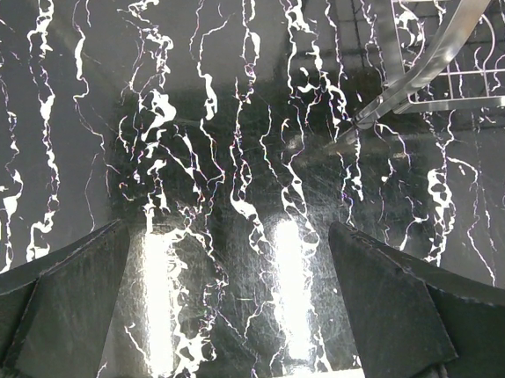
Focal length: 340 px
(1) Distance from the jaw tips to the rack leg at column 428, row 60 along the approach axis in cm?
Solution: about 14.6 centimeters
(2) distance left right from fingers to the rack leg at column 428, row 60 in cm?
Solution: 13.9 centimeters to the right
